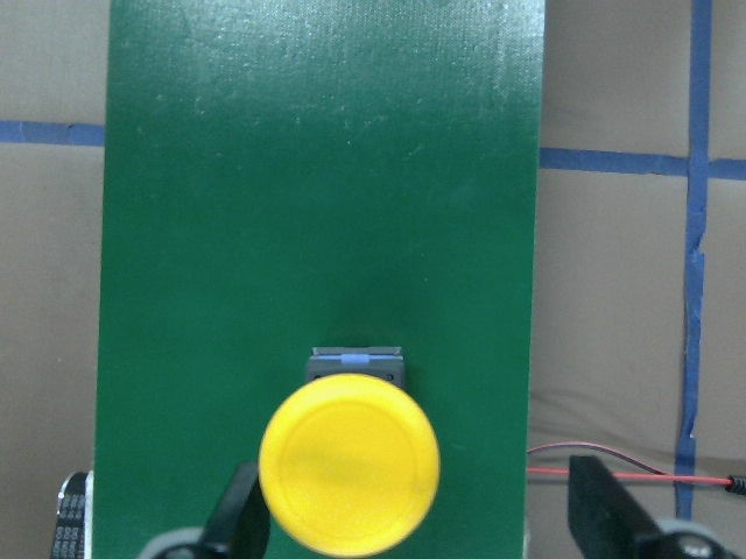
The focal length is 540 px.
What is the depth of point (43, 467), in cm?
25.4
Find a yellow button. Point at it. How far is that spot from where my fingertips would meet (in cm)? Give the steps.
Where the fingertips would meet: at (415, 474), depth ≈ 16.0 cm
Yellow button: at (351, 459), depth ≈ 12.6 cm
Ahead = object depth − fingertip depth = 12.6 − 16.0 = -3.4 cm
Right of the fingertips ≈ -1.7 cm
Down from the fingertips ≈ -1.6 cm
Straight-line distance = √(ahead² + right² + down²) = √((-3.4)² + (-1.7)² + (-1.6)²) = 4.1 cm
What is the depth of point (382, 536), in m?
0.13
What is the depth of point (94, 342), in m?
0.26
